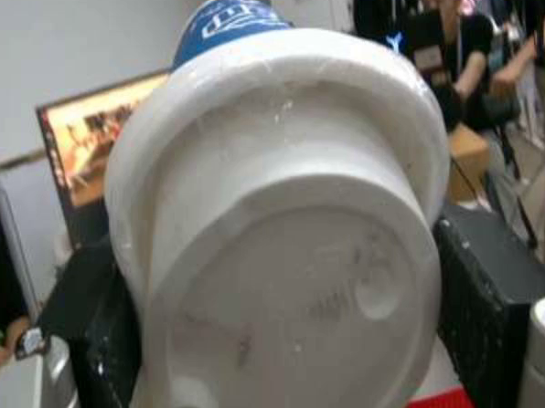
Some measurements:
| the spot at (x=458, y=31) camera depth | 206.2 cm |
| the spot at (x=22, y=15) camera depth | 307.0 cm |
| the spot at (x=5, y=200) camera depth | 266.1 cm |
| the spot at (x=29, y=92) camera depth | 305.1 cm |
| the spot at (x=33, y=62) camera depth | 311.6 cm |
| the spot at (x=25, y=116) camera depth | 298.2 cm |
